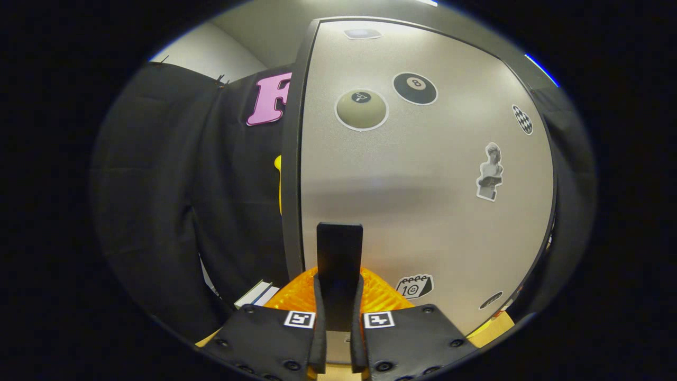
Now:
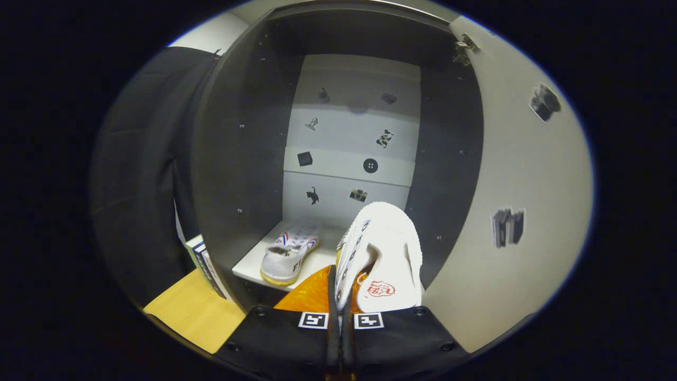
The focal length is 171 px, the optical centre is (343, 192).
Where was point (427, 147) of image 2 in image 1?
hidden
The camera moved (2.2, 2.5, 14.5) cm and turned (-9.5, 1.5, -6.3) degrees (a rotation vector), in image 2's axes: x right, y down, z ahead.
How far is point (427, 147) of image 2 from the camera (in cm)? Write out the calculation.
Same point in image 1: hidden, so can't triangulate
Depth by eye ≈ 33.2 cm
